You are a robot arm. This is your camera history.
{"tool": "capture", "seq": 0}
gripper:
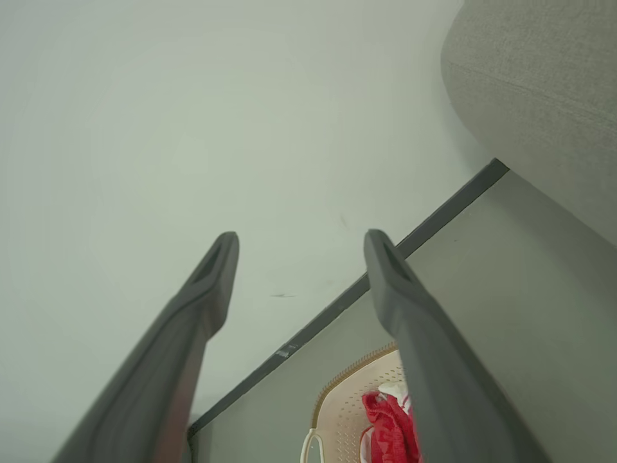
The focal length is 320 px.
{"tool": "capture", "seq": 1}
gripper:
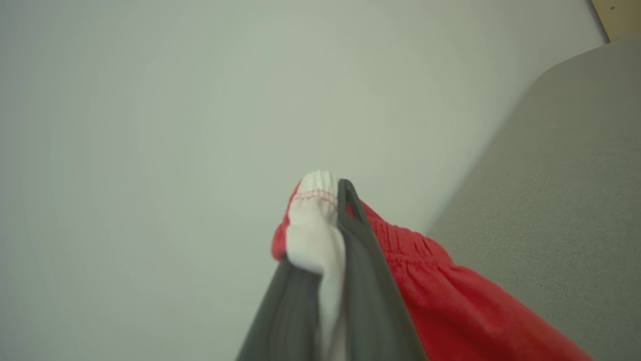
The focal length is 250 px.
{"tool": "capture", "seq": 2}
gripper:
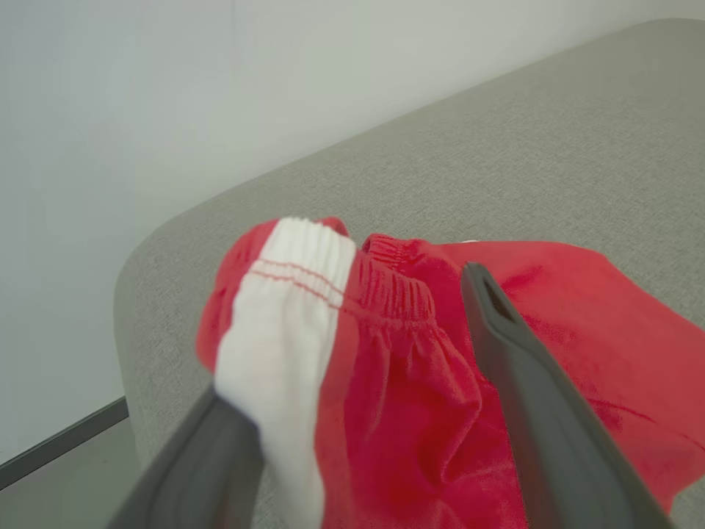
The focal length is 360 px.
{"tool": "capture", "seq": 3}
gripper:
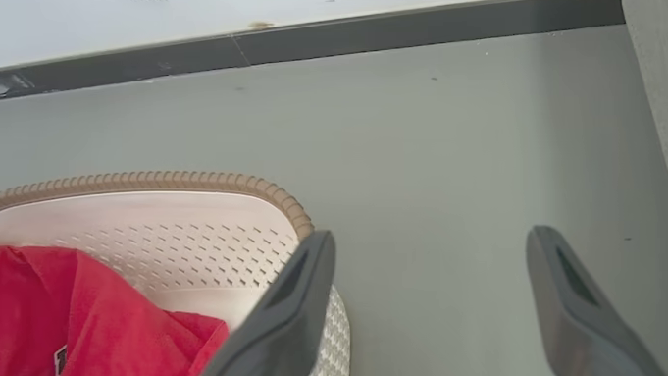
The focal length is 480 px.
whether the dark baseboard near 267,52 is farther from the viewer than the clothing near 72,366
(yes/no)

Yes.

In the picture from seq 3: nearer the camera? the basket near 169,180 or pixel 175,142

The basket near 169,180.

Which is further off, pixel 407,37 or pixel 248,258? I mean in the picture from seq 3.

Pixel 407,37.

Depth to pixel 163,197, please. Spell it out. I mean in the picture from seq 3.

Thirty-two centimetres.

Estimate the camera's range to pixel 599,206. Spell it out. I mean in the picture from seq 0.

Twenty-seven centimetres.

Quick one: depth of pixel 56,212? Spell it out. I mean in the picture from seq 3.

Thirty-six centimetres.

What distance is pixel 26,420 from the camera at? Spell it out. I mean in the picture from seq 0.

One hundred four centimetres.

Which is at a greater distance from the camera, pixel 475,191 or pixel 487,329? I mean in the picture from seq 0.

Pixel 475,191.

